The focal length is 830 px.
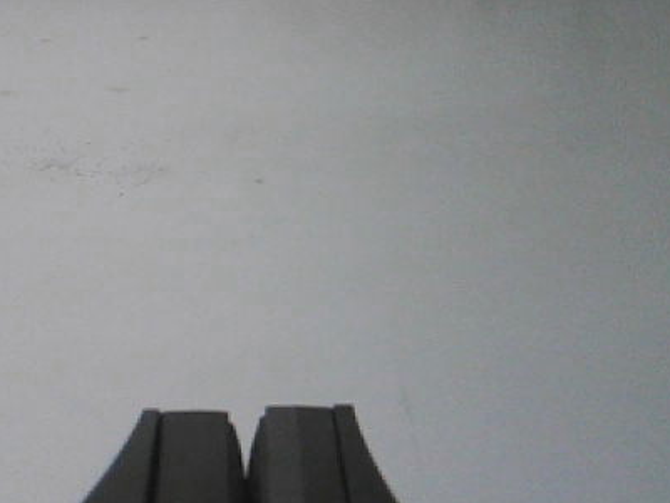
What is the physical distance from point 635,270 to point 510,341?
321 mm

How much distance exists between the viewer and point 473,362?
1.385 meters

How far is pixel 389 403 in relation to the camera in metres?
1.309

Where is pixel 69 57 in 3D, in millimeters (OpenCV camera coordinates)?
(-823, -603, 2511)

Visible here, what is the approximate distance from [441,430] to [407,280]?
366 millimetres

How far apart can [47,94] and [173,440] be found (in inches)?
92.06

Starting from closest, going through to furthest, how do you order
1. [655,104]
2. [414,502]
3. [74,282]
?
[414,502]
[74,282]
[655,104]

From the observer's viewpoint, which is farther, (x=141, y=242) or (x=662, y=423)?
(x=141, y=242)

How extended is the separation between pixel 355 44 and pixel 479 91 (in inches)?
18.72

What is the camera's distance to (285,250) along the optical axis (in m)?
1.639

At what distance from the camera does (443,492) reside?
46.29 inches

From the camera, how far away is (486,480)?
1194 mm

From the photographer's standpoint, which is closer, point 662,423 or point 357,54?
point 662,423

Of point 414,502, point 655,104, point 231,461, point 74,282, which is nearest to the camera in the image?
point 231,461

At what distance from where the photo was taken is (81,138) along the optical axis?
206.0 cm

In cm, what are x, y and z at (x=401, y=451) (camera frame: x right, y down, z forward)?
(9.7, 29.5, 123.0)

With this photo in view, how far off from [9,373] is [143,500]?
1354 millimetres

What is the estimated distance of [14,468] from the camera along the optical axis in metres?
1.189

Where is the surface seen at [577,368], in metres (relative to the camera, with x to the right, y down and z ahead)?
(0.386, 0.188, 1.380)

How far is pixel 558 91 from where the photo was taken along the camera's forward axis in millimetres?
2224

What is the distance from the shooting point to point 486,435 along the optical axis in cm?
126.2

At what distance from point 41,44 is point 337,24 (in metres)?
0.961

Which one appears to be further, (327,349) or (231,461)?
(327,349)
